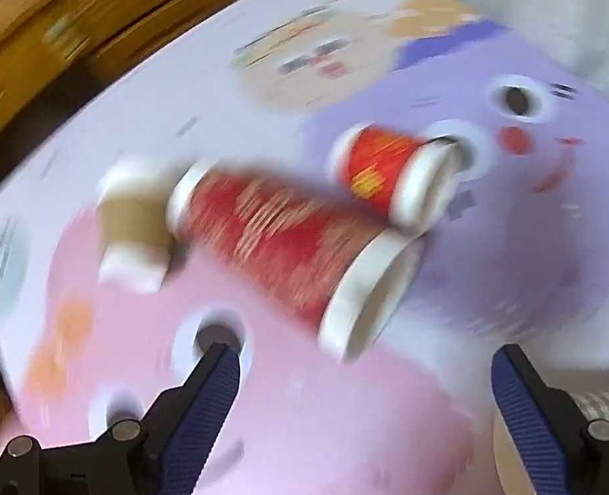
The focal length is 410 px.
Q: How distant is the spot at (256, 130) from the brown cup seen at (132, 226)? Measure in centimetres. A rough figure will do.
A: Roughly 15 centimetres
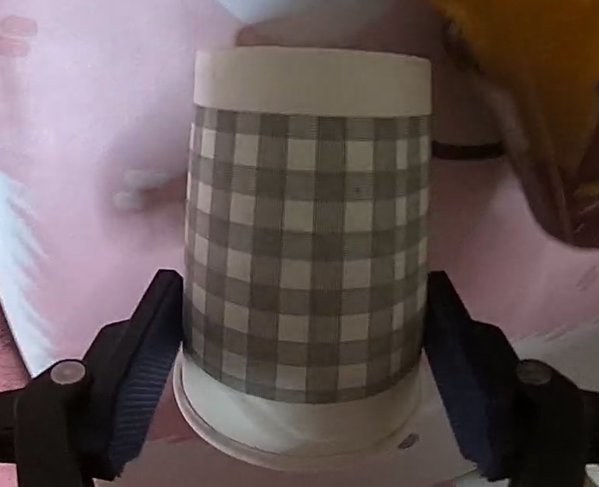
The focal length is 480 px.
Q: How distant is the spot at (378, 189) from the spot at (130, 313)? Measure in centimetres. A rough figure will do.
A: Roughly 11 centimetres
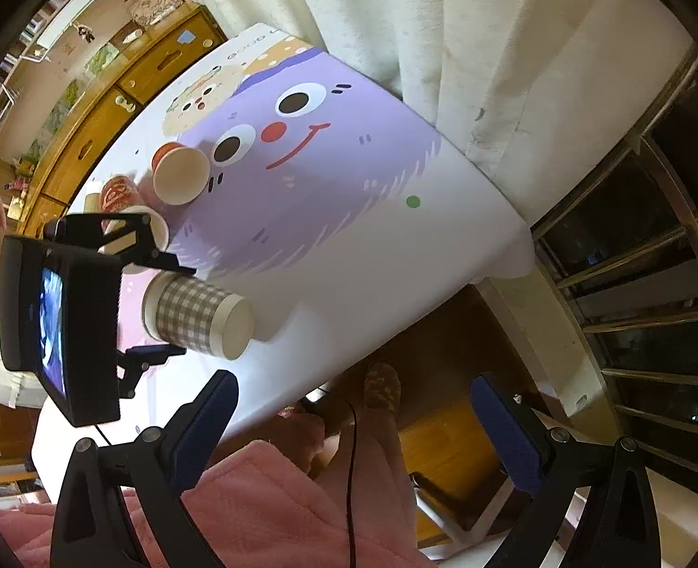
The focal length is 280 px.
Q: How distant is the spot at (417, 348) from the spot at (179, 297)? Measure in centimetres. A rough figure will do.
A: Roughly 77 centimetres
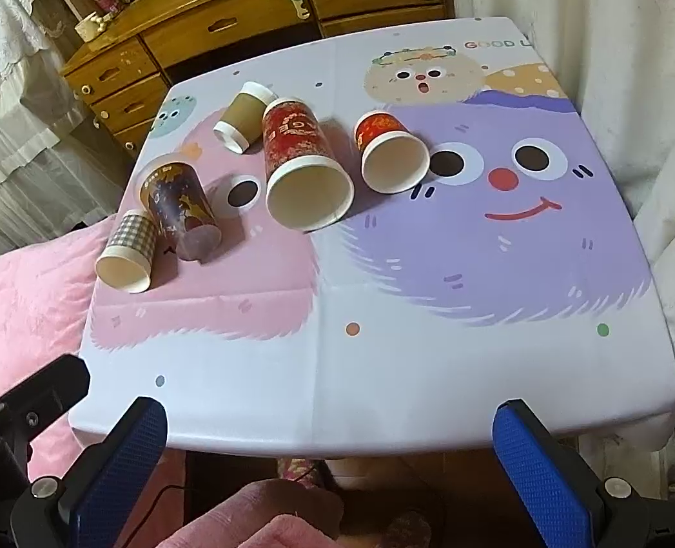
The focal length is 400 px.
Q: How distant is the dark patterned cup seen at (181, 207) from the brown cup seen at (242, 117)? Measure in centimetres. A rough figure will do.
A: Roughly 16 centimetres
